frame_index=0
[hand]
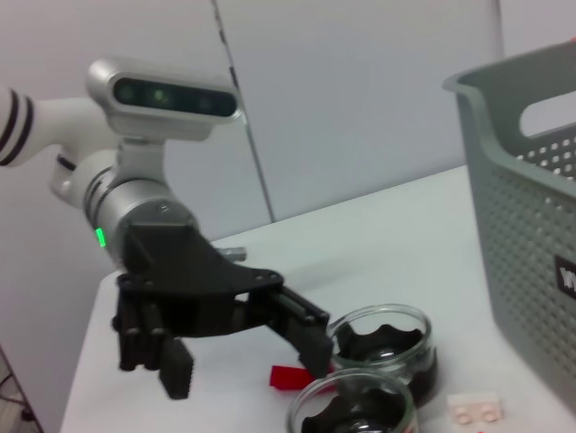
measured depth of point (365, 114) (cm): 80.3
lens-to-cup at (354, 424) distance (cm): 37.8
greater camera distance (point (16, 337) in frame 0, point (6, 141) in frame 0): point (16, 337) in frame 0
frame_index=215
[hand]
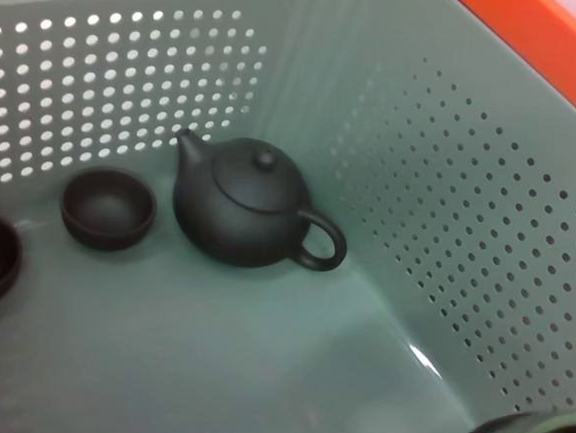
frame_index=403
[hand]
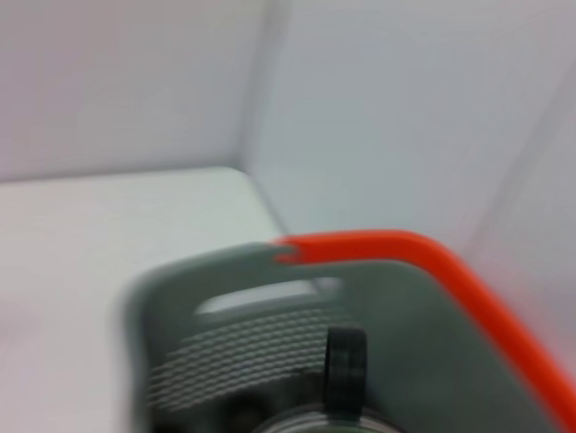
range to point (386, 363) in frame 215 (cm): 33.5
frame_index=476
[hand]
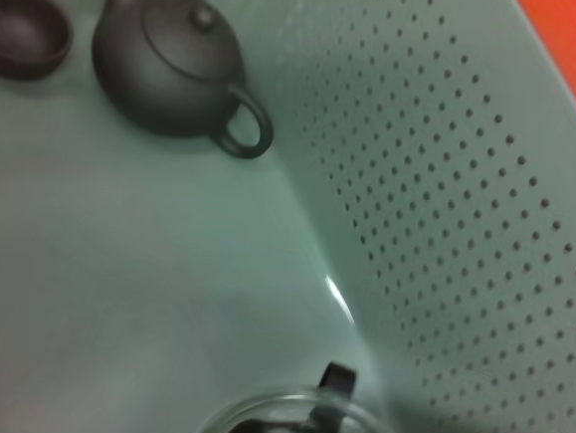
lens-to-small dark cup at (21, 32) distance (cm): 28.9
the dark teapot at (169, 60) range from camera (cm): 29.6
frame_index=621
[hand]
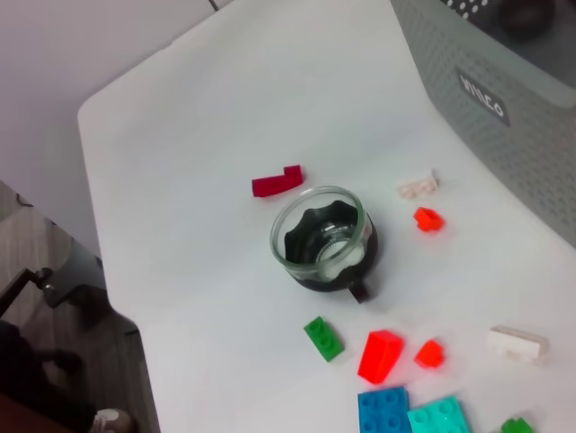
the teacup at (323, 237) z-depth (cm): 48.3
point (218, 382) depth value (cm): 46.4
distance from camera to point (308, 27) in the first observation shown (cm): 75.2
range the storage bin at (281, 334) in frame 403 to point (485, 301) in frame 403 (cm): 16.8
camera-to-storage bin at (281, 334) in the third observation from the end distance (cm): 49.9
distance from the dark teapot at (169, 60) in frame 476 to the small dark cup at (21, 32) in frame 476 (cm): 6.8
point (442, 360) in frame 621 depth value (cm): 38.7
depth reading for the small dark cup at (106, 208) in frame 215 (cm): 32.6
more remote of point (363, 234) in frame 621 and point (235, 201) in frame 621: point (235, 201) in frame 621
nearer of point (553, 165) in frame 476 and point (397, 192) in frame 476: point (553, 165) in frame 476
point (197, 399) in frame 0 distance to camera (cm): 48.6
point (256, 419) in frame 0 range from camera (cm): 44.1
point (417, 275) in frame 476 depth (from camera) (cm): 30.2
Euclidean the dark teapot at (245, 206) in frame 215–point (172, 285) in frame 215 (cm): 5.8
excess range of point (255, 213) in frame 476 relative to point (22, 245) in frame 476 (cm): 7.3
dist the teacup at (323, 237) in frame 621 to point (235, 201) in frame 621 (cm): 13.1
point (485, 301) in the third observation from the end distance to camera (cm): 42.6
